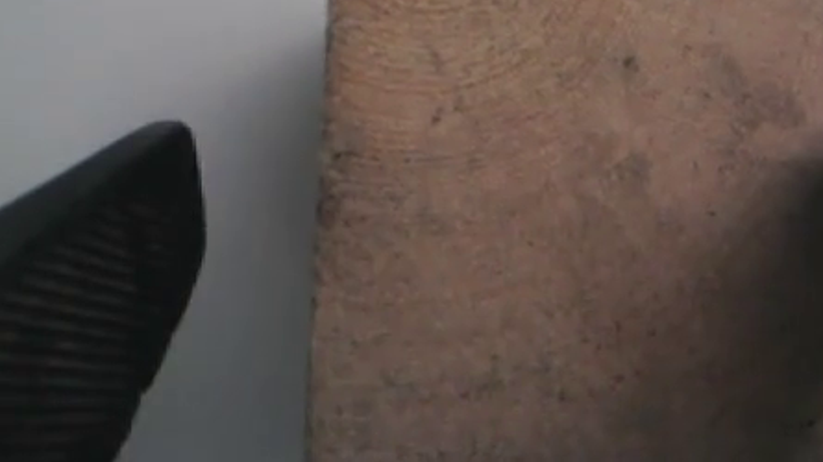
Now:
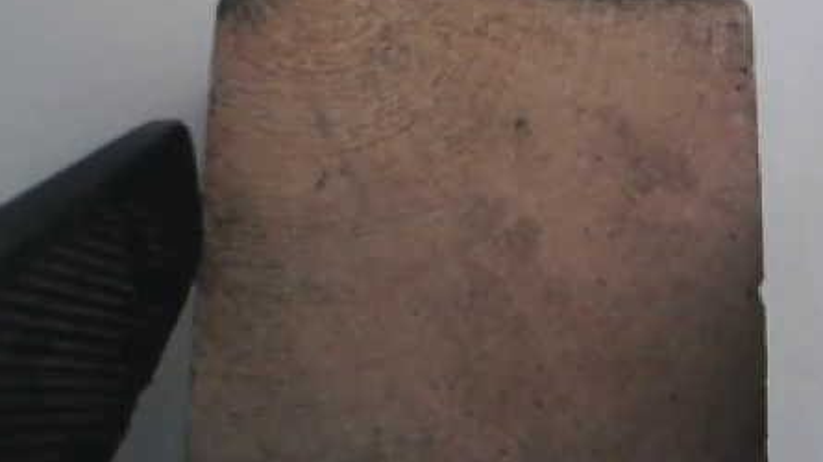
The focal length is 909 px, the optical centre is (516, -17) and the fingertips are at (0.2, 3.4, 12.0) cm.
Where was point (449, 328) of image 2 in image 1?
[564, 258]
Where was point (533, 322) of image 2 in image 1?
[645, 253]
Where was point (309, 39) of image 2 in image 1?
out of view
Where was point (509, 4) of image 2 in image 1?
out of view
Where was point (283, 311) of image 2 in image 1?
[402, 241]
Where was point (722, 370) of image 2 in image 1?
out of view
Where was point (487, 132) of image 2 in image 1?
[596, 69]
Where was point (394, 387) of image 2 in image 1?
[511, 315]
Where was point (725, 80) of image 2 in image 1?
out of view
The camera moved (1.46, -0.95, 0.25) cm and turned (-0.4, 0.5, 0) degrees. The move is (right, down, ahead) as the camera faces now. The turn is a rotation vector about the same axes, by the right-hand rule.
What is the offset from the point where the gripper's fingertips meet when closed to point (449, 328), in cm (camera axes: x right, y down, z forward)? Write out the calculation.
In image 1: (564, 258)
Lens distortion: small
Without the rotation = (564, 258) rotated by (0.4, -0.5, 0) degrees = (556, 251)
Shift in x = 556 − 449 = 107 px
Pixels from centre = 556 − 516 = 40 px
Depth = (focal length × move right − pixels from centre × move ahead) / shift = (909 × 1.46 − 40 × 0.25) / 107 = (1327.14 − 10) / 107 = 1317.14 / 107 = 12.3 cm
Right of the camera = (x − centre x) × depth / focal length = (449 − 516) × 12.3 / 909 = -0.9 cm
Down from the camera = (y − centre y) × depth / focal length = (328 − (-17)) × 12.3 / 909 = 4.7 cm
From the fingertips = (right, down, depth) − fingertips = (-0.9, 4.7, 12.3) − (0.2, 3.4, 12.0) = (-1.1, 1.3, 0.3) cm
Between the fingers? maybe
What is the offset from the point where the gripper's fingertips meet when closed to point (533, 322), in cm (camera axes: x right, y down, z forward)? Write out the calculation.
In image 1: (645, 253)
Lens distortion: small
Without the rotation = (645, 253) rotated by (0.4, -0.5, 0) degrees = (637, 246)
Shift in x = 637 − 533 = 104 px
Pixels from centre = 637 − 516 = 121 px
Depth = (focal length × move right − pixels from centre × move ahead) / shift = (909 × 1.46 − 121 × 0.25) / 104 = (1327.14 − 30.25) / 104 = 1296.89 / 104 = 12.5 cm
Right of the camera = (x − centre x) × depth / focal length = (533 − 516) × 12.5 / 909 = 0.2 cm
Down from the camera = (y − centre y) × depth / focal length = (322 − (-17)) × 12.5 / 909 = 4.7 cm
From the fingertips = (right, down, depth) − fingertips = (0.2, 4.7, 12.5) − (0.2, 3.4, 12.0) = (0.0, 1.3, 0.5) cm
Between the fingers? maybe
